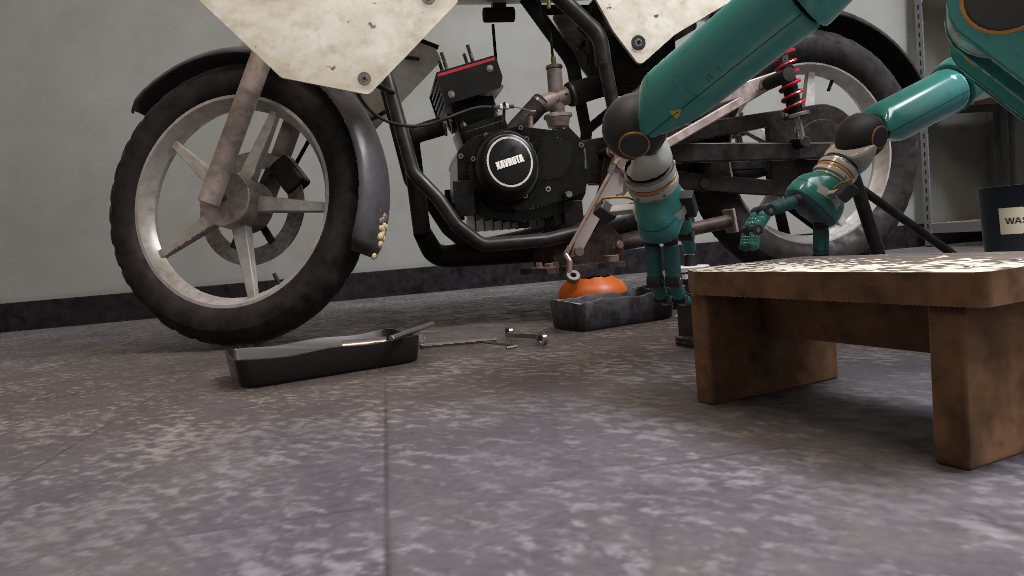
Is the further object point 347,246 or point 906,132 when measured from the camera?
point 347,246

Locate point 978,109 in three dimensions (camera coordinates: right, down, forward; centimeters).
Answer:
(200.4, -76.7, 295.8)

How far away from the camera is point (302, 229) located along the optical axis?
2.54 m

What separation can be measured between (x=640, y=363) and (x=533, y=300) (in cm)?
105.0

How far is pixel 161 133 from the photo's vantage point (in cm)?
139.6

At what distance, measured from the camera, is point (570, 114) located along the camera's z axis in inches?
56.96

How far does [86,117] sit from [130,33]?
33.1cm

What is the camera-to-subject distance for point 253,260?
4.465 ft

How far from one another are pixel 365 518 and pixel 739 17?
530mm

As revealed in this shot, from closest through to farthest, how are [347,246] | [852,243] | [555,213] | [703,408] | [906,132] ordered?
[703,408] → [906,132] → [347,246] → [555,213] → [852,243]

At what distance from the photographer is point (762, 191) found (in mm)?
1500

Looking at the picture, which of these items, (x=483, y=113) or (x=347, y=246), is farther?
(x=483, y=113)

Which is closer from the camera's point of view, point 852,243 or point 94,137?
point 852,243

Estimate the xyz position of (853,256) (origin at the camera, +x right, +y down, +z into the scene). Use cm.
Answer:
(31.0, -2.9, 62.4)

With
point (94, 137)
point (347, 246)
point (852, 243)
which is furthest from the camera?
point (94, 137)

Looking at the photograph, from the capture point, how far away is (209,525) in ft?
1.39

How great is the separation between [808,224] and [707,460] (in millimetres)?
1468

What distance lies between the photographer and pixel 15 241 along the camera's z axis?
2.37 meters

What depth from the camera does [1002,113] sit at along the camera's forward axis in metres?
2.97

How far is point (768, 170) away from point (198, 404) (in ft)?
4.04

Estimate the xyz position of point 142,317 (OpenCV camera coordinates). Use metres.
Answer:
(-1.315, 0.105, 2.450)

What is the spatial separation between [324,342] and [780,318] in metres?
0.69

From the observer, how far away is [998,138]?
9.796 ft
